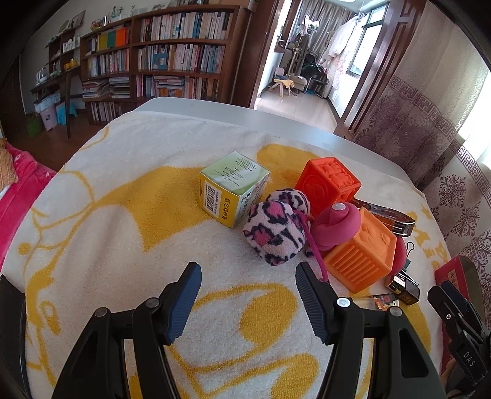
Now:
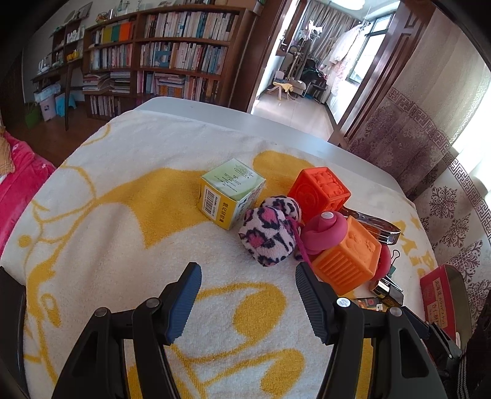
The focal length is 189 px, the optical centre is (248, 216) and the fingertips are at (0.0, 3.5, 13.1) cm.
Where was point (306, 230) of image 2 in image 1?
[316, 225]
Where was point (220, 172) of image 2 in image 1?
[221, 165]
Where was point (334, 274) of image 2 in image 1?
[347, 271]
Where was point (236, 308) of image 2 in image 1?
[242, 312]
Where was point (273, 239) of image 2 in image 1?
[281, 235]
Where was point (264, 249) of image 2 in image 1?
[271, 247]
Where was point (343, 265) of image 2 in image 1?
[358, 260]
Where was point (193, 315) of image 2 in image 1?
[196, 320]
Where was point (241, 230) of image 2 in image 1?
[246, 227]
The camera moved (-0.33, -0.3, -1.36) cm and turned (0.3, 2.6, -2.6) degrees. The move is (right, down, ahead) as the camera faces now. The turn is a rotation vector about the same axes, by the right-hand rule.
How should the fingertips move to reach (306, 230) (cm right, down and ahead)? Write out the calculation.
Same point in image 1: (316, 225)
Lens distortion: small
With the camera's turn undone = (316, 225) rotated by (-0.3, -2.6, 2.6) degrees = (306, 229)
Disparity in y = 229 - 230 = -1 px, too small to triangulate
Depth by eye ≈ 17.4 cm
Right of the camera ≈ 5.5 cm
Down from the camera ≈ 1.4 cm
Offset = (right, down, depth) - fingertips = (5.5, 1.4, 17.4) - (0.0, 3.5, 13.1) = (5.5, -2.1, 4.3) cm
Would the fingertips close on that exact spot? no
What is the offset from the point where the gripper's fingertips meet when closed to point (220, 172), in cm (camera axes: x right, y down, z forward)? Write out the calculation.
Same point in image 1: (221, 165)
Lens distortion: small
With the camera's turn undone = (221, 165) rotated by (-0.3, -2.6, 2.6) degrees = (215, 164)
Disparity in y = 164 - 172 = -8 px, too small to triangulate
Depth by eye ≈ 17.8 cm
Right of the camera ≈ -2.7 cm
Down from the camera ≈ -4.3 cm
Offset = (right, down, depth) - fingertips = (-2.7, -4.3, 17.8) - (0.0, 3.5, 13.1) = (-2.7, -7.8, 4.7) cm
Would the fingertips close on that exact spot? no
